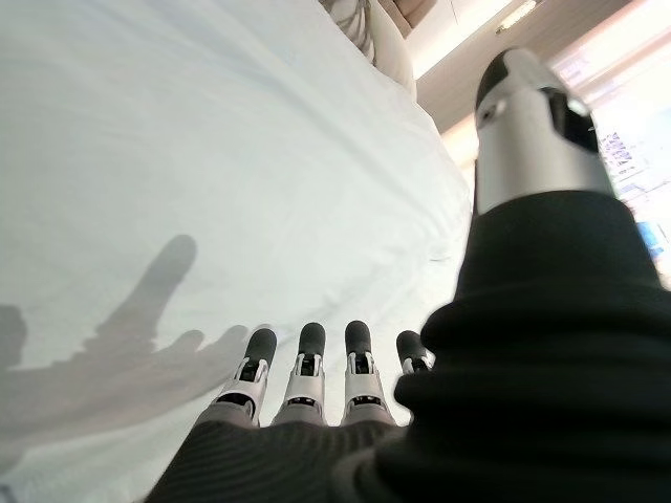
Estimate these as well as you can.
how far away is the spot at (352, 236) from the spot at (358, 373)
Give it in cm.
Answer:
~21.2cm
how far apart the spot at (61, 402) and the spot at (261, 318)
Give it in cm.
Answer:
~10.1cm
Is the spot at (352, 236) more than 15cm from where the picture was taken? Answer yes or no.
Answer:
yes
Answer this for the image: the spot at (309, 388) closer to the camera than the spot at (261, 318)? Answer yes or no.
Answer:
yes
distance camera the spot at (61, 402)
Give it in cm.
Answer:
~14.5cm
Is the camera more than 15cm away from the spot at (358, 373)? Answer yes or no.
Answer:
no
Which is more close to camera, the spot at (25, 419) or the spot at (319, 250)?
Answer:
the spot at (25, 419)
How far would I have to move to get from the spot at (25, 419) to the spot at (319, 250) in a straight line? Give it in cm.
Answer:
~19.2cm
